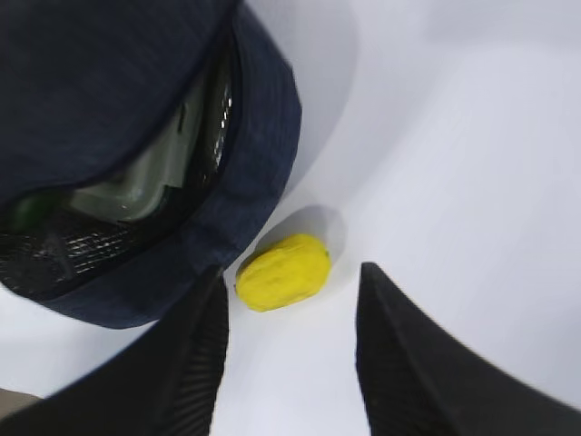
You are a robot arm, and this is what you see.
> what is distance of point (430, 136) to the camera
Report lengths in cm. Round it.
~34 cm.
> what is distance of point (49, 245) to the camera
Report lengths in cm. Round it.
~29 cm.
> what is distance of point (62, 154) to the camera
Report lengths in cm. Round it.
~20 cm.
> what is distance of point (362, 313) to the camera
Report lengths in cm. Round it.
~11 cm.
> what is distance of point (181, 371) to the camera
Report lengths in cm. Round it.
~7 cm.
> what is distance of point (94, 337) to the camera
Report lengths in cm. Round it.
~38 cm.
